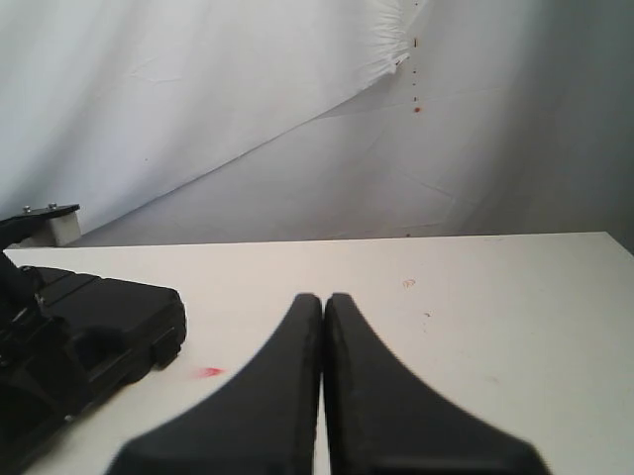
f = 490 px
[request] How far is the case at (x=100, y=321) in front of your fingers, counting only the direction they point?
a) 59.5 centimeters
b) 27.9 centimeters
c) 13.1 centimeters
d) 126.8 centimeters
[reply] b
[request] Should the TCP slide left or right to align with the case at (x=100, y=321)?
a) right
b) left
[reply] b
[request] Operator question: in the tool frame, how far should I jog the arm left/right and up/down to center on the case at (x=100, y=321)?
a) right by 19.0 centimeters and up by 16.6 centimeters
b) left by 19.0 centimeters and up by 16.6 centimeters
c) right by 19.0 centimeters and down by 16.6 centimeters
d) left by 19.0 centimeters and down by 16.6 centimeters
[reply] d
